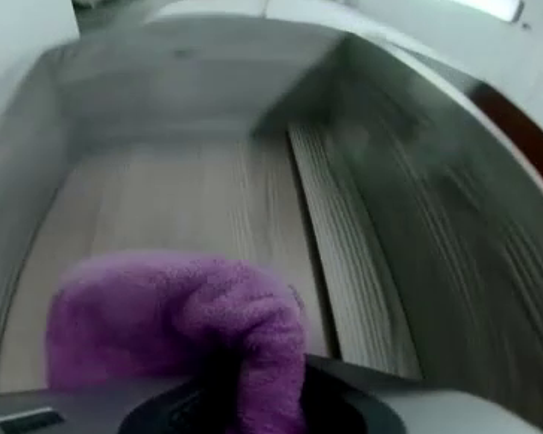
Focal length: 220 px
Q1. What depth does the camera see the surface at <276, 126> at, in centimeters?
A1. 27.6 cm.

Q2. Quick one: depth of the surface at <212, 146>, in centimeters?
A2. 24.2 cm.

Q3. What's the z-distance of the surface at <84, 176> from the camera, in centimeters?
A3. 19.8 cm.

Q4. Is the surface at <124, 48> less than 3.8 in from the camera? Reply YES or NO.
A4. NO.

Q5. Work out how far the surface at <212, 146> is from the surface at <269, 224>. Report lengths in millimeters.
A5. 120 mm.

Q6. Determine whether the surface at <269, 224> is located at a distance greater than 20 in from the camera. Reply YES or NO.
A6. NO.

